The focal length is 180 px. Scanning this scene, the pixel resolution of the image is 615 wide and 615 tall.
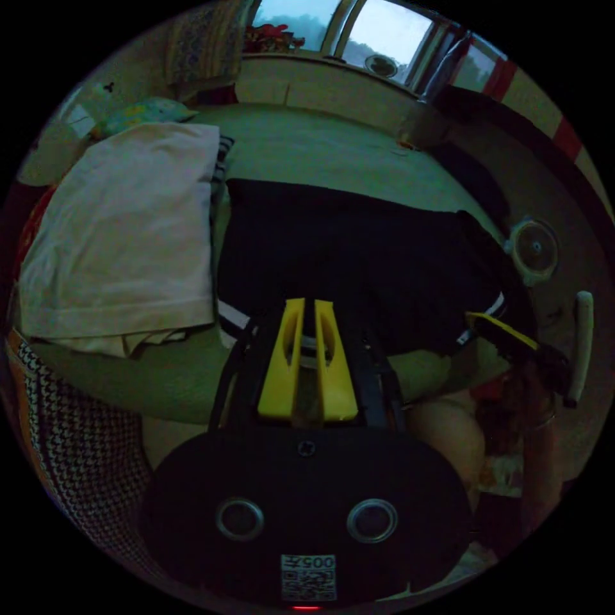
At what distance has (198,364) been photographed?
232 millimetres

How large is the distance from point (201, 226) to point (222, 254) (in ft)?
0.18

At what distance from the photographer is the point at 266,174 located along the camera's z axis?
37.6cm

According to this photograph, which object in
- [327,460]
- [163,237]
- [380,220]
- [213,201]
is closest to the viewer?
[327,460]

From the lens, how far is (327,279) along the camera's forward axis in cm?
29.7

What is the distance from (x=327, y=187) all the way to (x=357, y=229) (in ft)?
0.57

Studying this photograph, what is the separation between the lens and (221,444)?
0.05 meters

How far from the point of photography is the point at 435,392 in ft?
0.97

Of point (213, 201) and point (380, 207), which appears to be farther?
point (380, 207)

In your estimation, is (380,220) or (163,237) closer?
(163,237)

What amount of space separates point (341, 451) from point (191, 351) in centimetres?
26.9

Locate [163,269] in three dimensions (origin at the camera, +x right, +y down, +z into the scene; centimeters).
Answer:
(-19.8, -6.0, 19.1)

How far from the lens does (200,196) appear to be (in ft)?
0.72

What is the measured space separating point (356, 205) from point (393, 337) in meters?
0.30

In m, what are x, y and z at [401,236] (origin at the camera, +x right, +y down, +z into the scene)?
(0.213, -0.181, 0.371)

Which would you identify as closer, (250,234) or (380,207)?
(250,234)

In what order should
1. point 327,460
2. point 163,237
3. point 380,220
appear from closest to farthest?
1. point 327,460
2. point 163,237
3. point 380,220

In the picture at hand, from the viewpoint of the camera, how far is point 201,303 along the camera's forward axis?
0.22m

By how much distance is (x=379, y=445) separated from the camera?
47 mm

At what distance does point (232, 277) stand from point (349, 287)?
0.19 meters

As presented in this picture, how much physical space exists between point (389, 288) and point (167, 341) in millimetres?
389

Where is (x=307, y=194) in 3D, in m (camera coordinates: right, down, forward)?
(-0.008, -0.254, 0.336)

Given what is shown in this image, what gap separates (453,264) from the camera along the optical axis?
38.1cm
